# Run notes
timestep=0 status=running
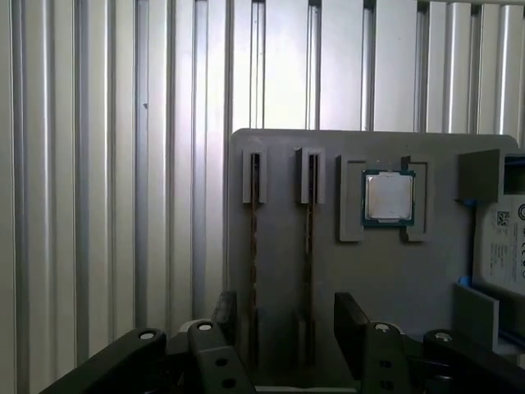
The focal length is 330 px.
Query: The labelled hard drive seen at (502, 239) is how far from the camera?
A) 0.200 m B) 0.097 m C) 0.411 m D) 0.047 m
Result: A
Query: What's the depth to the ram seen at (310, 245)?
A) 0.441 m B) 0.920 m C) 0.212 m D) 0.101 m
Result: C
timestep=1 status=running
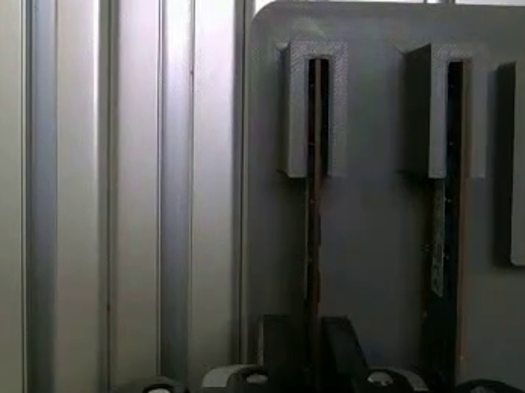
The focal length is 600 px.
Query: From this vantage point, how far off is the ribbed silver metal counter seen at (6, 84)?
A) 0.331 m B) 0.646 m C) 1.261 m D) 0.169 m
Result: D
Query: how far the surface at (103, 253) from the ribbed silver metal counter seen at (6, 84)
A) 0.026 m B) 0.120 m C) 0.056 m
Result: C
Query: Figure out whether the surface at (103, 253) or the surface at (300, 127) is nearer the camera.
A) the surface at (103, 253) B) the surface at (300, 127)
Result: B
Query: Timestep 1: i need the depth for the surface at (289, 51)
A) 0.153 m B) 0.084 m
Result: A
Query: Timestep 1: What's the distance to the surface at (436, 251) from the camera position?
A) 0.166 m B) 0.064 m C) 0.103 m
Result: A
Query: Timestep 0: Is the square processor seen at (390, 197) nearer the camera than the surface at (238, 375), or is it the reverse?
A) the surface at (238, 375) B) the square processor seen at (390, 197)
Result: A
